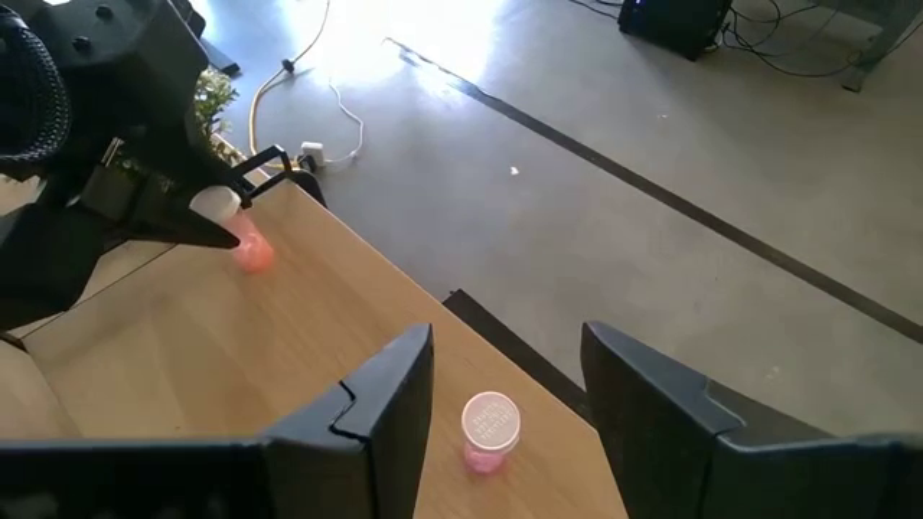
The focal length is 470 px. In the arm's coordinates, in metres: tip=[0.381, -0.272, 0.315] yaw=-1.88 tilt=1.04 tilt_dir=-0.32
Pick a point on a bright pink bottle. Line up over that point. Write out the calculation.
Bright pink bottle: at (488, 431)
Spot straight below the gripper: (486, 500)
Error right in the picture ≈ -0.002 m
Error up in the picture ≈ 0.015 m
Picture right, in the arm's axes = (cos(yaw), sin(yaw)) = (cos(-1.88), sin(-1.88)) = (-0.304, -0.953)
Picture up, in the arm's axes = (-sin(yaw), cos(yaw)) = (0.953, -0.304)
Move = error right · picture right + error up · picture up = -0.002 · (-0.304, -0.953) + 0.015 · (0.953, -0.304) = (0.015, -0.003) m
Goal = tip + move = (0.381, -0.272) + (0.015, -0.003) = (0.396, -0.275) m
Distance to move = √(0.015² + (-0.003)²) = 0.015 m
Lined up to begin with (within 0.02 m)? 0.015 < 0.02, so yes
